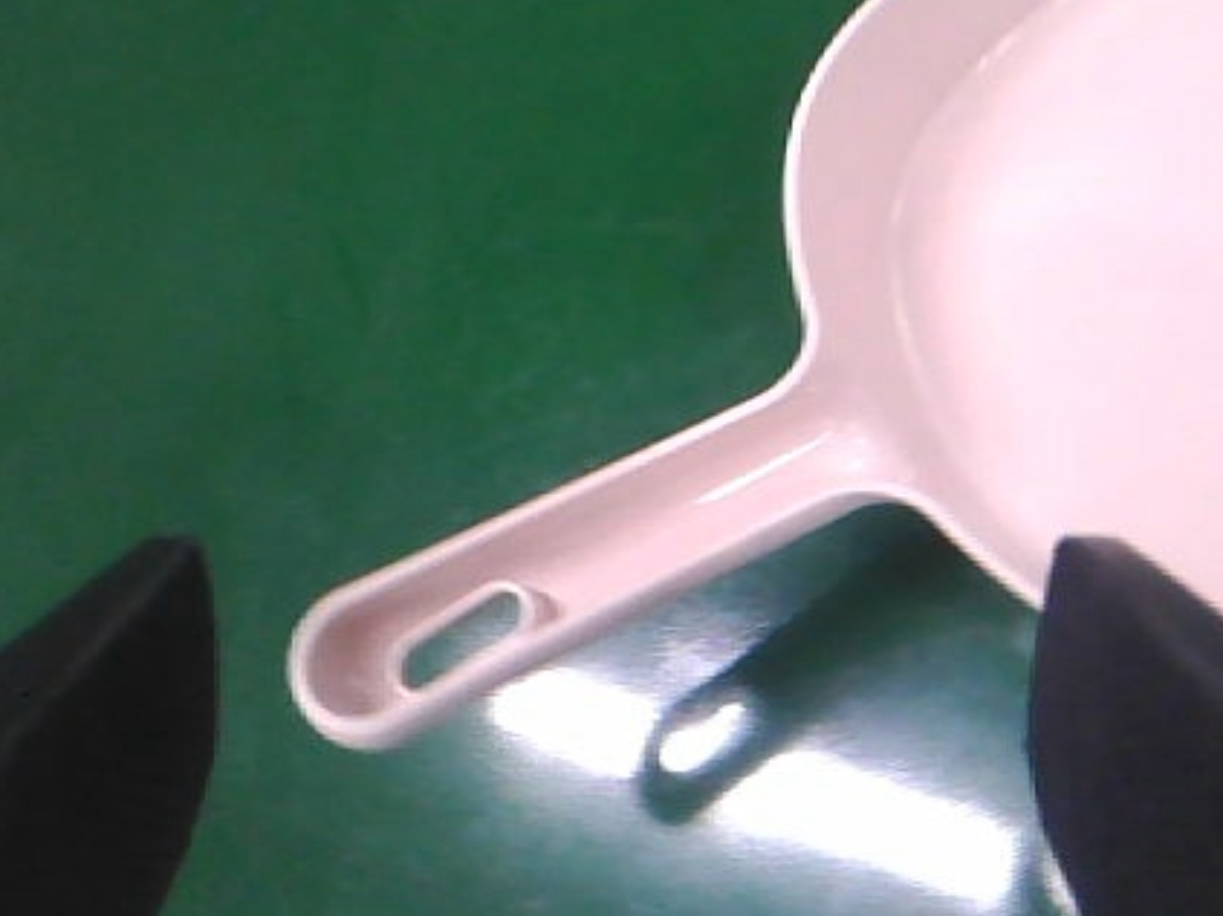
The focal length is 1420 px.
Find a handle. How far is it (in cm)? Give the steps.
Position in the image: (686, 510)
Edges: (299, 700), (841, 421)
Span in pixels = √((841 − 299)² + (700 − 421)²) = 610 px
Physical span ≈ 12.2 cm
Distance = focal length × physical span / span in pixels = 1420 × 12.2 / 610 = 28.4 cm
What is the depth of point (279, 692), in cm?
39.1
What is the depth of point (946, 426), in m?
0.345
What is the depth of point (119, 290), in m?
0.470
